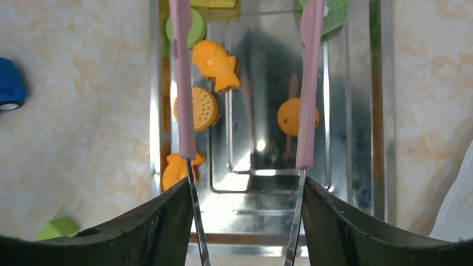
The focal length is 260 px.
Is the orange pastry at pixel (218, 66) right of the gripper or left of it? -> left
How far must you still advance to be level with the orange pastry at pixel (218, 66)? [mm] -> 164
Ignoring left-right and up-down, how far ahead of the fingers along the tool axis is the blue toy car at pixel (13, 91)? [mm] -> 160
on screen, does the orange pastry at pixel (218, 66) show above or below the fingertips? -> above
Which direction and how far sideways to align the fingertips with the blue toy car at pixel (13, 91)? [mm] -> left 275
